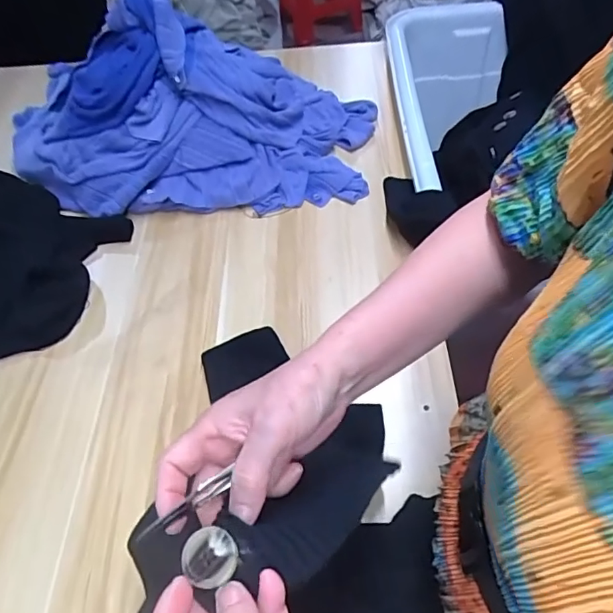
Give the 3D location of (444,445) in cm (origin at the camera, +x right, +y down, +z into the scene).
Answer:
(16.8, 16.9, 63.8)

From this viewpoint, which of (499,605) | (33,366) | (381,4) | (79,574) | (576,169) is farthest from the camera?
(381,4)

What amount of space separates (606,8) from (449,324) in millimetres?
1225

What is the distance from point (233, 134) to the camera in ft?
2.91

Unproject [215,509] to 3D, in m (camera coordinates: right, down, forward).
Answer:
(-0.051, 0.114, 0.294)

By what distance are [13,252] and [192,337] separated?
0.27m

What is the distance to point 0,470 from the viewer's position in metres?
0.61

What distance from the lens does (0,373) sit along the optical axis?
70.0 cm

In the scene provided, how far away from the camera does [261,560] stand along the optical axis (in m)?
0.26

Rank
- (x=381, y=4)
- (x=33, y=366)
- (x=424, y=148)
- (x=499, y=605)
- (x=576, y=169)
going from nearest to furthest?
(x=576, y=169) < (x=499, y=605) < (x=33, y=366) < (x=424, y=148) < (x=381, y=4)

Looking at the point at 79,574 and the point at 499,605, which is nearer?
the point at 499,605

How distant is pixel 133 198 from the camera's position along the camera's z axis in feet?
2.82

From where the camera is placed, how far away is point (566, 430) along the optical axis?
209 mm

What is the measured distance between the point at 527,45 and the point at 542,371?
114.3 cm

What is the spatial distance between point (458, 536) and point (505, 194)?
0.804ft

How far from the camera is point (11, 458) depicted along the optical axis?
62.1cm

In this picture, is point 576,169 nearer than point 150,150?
Yes

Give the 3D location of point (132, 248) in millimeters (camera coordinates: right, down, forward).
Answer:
(-285, -95, 856)

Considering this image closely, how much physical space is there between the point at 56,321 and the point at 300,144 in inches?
19.30

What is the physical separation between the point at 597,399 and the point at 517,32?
1.15 meters

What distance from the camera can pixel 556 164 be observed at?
0.30 m

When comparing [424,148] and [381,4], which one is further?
[381,4]

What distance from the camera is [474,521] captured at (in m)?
0.36
